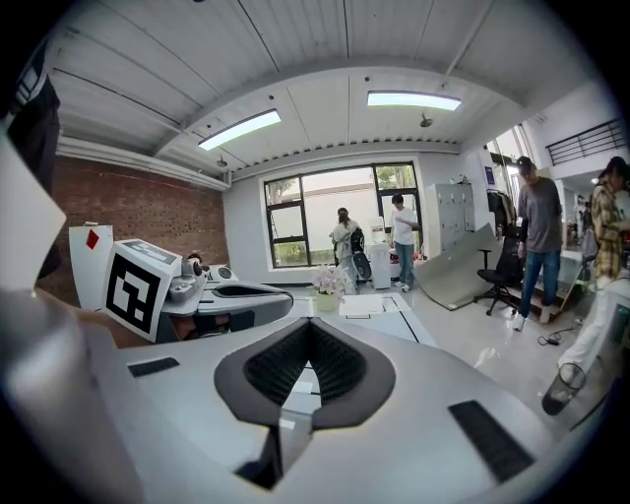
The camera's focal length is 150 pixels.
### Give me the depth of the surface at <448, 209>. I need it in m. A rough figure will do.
2.1 m

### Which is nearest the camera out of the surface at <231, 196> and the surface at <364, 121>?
the surface at <364, 121>

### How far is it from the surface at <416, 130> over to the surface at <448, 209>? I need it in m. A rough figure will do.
1.6 m

